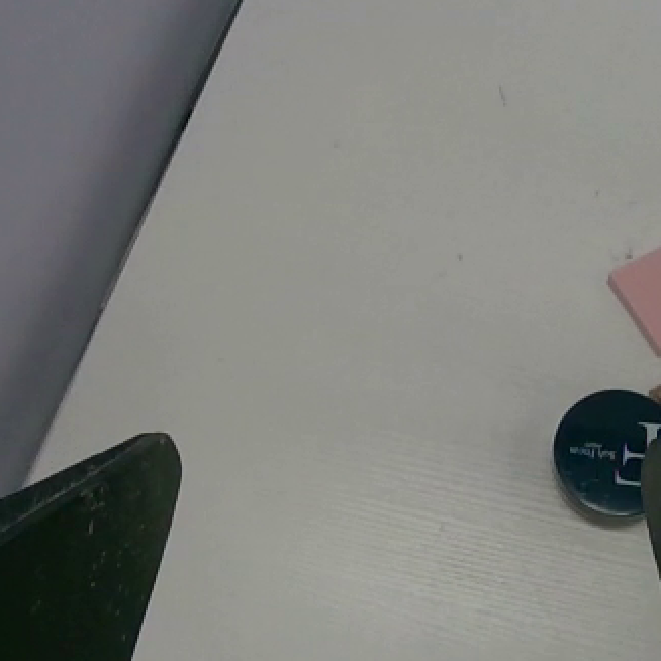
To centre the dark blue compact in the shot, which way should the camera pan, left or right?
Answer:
Right
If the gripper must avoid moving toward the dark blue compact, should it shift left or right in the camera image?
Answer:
Left
